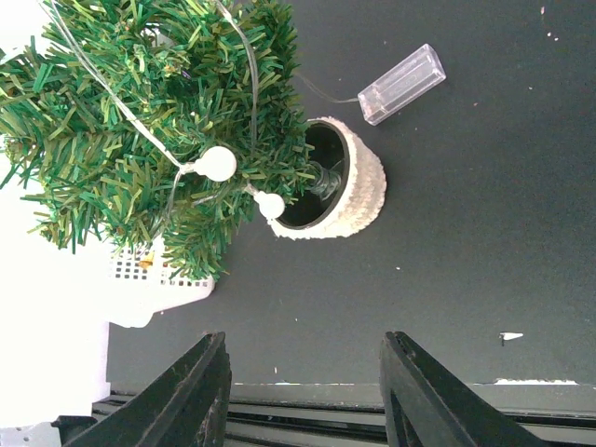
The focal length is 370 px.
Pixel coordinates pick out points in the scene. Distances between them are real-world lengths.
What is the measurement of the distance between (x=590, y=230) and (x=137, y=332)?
675 mm

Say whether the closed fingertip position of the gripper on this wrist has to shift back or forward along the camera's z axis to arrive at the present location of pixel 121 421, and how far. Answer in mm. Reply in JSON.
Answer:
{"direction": "back", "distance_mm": 41}

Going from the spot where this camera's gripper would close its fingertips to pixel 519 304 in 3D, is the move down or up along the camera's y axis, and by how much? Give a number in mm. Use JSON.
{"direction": "down", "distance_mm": 21}

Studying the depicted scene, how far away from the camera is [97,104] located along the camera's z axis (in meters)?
0.193

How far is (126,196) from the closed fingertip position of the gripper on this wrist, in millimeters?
105

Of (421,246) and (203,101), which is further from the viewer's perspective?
(421,246)

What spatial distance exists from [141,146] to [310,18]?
1.105 feet

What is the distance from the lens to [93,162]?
0.201 meters

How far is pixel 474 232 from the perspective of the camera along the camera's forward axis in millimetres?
271

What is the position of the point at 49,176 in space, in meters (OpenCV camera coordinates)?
(-0.124, -0.024, 0.183)

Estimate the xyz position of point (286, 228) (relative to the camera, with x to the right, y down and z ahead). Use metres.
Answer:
(-0.007, 0.003, 0.314)

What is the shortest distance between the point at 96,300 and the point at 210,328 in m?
0.204

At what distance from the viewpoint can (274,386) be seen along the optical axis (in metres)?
0.397

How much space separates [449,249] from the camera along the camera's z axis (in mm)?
283

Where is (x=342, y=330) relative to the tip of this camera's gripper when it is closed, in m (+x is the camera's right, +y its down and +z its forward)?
(0.042, 0.066, 0.246)

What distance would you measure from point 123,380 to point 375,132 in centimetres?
64.5

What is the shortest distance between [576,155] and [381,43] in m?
0.212

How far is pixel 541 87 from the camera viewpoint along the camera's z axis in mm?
254

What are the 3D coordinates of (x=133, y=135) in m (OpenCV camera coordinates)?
(-0.092, -0.051, 0.209)

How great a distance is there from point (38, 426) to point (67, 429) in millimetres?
33

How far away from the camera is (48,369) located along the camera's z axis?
28.41 inches

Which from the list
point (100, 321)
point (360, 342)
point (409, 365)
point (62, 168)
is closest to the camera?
point (409, 365)

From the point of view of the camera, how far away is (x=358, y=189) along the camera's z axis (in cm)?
29.0

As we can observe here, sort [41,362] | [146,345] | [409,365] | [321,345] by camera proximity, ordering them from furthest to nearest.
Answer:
[41,362], [146,345], [321,345], [409,365]

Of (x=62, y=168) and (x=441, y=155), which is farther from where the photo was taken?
(x=441, y=155)

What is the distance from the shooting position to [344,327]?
13.43 inches

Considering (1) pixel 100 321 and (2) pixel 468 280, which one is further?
(1) pixel 100 321
